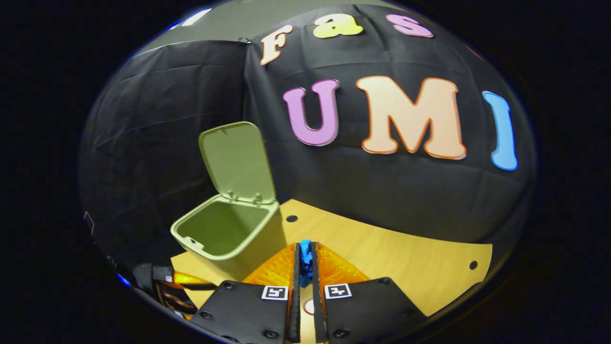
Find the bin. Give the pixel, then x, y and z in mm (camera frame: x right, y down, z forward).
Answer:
[224,234], at (-218, 151, 386)

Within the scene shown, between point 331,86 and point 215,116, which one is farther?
point 215,116

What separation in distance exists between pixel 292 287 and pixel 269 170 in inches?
9.47

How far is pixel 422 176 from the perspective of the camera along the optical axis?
341 millimetres

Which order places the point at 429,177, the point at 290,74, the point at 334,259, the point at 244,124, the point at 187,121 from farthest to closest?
the point at 187,121 > the point at 290,74 > the point at 429,177 > the point at 244,124 > the point at 334,259

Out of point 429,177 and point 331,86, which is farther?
point 331,86

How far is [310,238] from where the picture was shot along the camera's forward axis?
21.14 inches

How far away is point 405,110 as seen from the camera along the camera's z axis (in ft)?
0.998

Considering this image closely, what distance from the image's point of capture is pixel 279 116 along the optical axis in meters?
0.647

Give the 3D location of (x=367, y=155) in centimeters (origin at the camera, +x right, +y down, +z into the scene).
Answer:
(20.0, -11.1, 44.2)

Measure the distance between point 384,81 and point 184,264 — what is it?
3.279 feet

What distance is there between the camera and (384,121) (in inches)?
14.17

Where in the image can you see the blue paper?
(305, 258)

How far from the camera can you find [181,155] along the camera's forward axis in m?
0.609

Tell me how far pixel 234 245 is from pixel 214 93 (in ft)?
2.774

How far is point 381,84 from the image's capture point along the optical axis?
313 millimetres

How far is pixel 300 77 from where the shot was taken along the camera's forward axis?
47.0 cm

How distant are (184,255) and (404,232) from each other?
88.2 centimetres

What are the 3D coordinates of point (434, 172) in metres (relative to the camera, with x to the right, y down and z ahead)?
(0.355, -0.044, 0.311)
